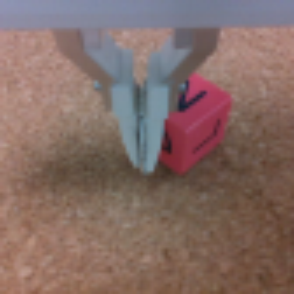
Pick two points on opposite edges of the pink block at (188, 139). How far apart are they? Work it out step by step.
Real span ≈ 4.6 cm
Edges: (172, 169), (216, 89)
Span in the image = sqrt((216 - 172)^2 + (169 - 89)^2) = 91 px
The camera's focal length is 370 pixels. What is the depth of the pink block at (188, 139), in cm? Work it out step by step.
Depth = focal length * real span / span in the image = 370 * 4.6 / 91 = 18.7 cm
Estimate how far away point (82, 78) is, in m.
0.241
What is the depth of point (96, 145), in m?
0.209
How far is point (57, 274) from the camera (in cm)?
16.7
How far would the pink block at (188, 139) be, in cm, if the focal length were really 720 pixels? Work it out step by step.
Depth = focal length * real span / span in the image = 720 * 4.6 / 91 = 36.4 cm
